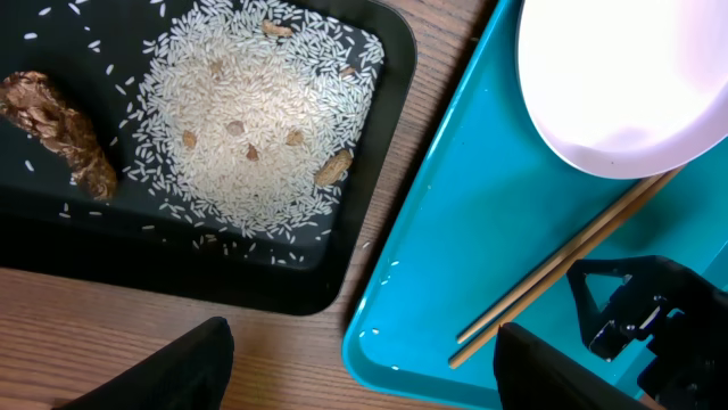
Tell me by how much the spot at pixel (x=629, y=218) is farther from the camera than the spot at pixel (x=499, y=366). In cm, please.
19.7 cm
Not the pixel distance, the real one: how far is the spot at pixel (x=261, y=63) from the spot at pixel (x=105, y=164), in cm?
10.4 cm
What distance is the spot at pixel (x=266, y=335) from the camera at, in cm?
28.9 cm
What is the depth value of the spot at pixel (x=532, y=325), in cm?
31.8 cm
How far off is the spot at pixel (x=523, y=160) from whoever took this picture, in cm?
25.9 cm
Find the distance between the spot at pixel (x=105, y=164) and the camera. In cm, please.
20.6 cm
Distance from the spot at pixel (x=266, y=335) to the spot at pixel (x=523, y=160), in cm?
23.3 cm
Range to the spot at pixel (x=261, y=63), in cm?
21.1 cm
